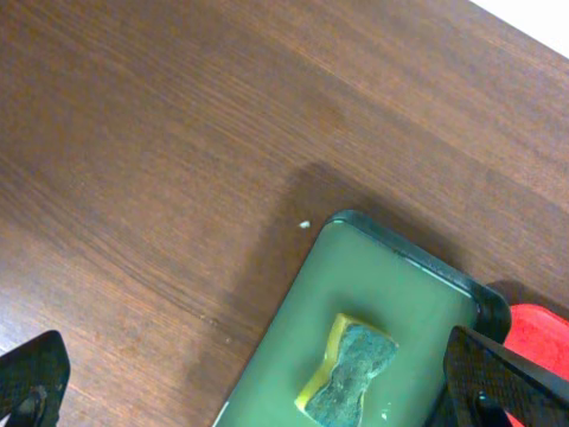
- What is the sponge's position relative to the fingertips, in the tool frame?
- right 3.5 inches / down 7.4 inches / forward 7.0 inches
